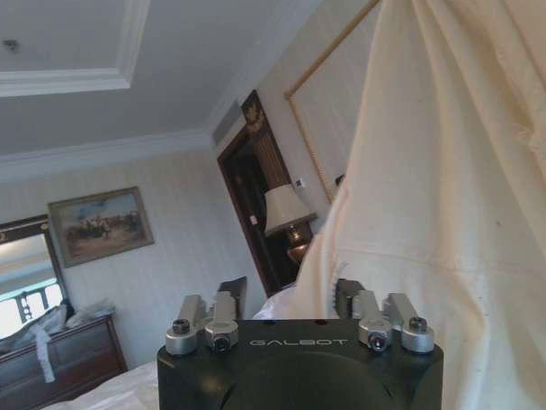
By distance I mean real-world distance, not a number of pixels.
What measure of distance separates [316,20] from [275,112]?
0.805 m

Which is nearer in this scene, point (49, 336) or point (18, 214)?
point (49, 336)

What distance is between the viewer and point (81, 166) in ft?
11.140

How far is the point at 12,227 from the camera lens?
116.38 inches

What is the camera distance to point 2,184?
3.038 metres

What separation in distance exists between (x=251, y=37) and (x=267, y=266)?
2243mm

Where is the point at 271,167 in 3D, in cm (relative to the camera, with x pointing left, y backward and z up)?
(1.7, -319.4, 33.9)

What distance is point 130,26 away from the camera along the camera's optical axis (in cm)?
231.8

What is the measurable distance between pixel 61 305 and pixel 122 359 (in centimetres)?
62.6

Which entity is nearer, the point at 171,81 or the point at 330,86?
the point at 330,86

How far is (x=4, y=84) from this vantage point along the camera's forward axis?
2.366m

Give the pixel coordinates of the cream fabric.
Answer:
[438, 194]

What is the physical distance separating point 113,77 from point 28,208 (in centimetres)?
141.6

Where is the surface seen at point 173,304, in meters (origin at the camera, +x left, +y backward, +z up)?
(0.973, -3.431, -0.965)

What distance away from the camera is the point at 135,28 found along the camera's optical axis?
2.298 m

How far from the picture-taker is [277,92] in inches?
114.13

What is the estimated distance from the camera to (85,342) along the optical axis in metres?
2.591
